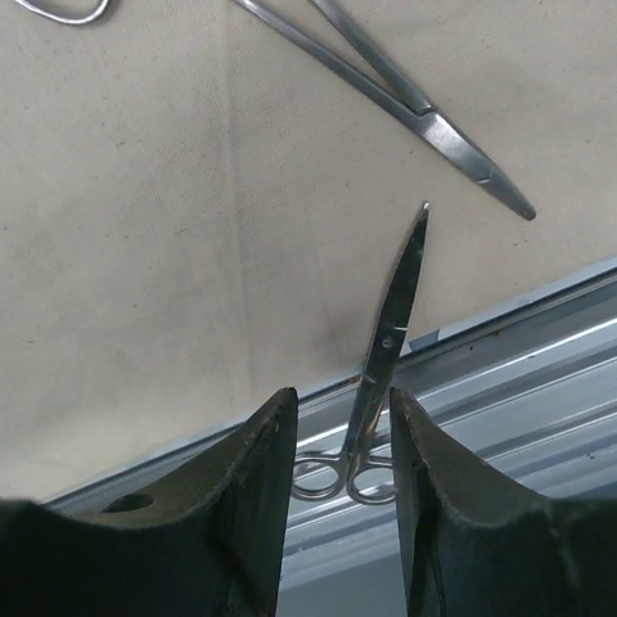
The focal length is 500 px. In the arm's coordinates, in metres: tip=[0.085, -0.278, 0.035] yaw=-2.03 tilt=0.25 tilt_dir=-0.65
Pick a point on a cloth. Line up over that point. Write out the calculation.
Cloth: at (185, 208)
Spot straight below the gripper: (343, 349)
Gap right in the image ≈ -0.041 m
Gap up in the image ≈ 0.050 m
Image right, in the arm's axes = (cos(yaw), sin(yaw)) = (cos(-2.03), sin(-2.03)) = (-0.443, -0.896)
Image up, in the arm's axes = (-sin(yaw), cos(yaw)) = (0.896, -0.443)
Move = gap right · image right + gap up · image up = -0.041 · (-0.443, -0.896) + 0.050 · (0.896, -0.443) = (0.063, 0.015) m
New position = tip + move = (0.085, -0.278) + (0.063, 0.015) = (0.148, -0.263) m
Distance to move = √(0.063² + 0.015²) = 0.065 m
Already lined up (within 0.02 m)? 0.065 ≥ 0.02, so no
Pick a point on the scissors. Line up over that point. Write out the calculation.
Scissors: at (410, 108)
Spot straight below the gripper: (343, 349)
Gap right in the image ≈ 0.018 m
Gap up in the image ≈ 0.076 m
Image right, in the arm's axes = (cos(yaw), sin(yaw)) = (cos(-2.03), sin(-2.03)) = (-0.443, -0.896)
Image up, in the arm's axes = (-sin(yaw), cos(yaw)) = (0.896, -0.443)
Move = gap right · image right + gap up · image up = 0.018 · (-0.443, -0.896) + 0.076 · (0.896, -0.443) = (0.060, -0.050) m
New position = tip + move = (0.085, -0.278) + (0.060, -0.050) = (0.145, -0.328) m
Distance to move = √(0.060² + (-0.050)²) = 0.078 m
Already lined up (within 0.02 m)? 0.078 ≥ 0.02, so no
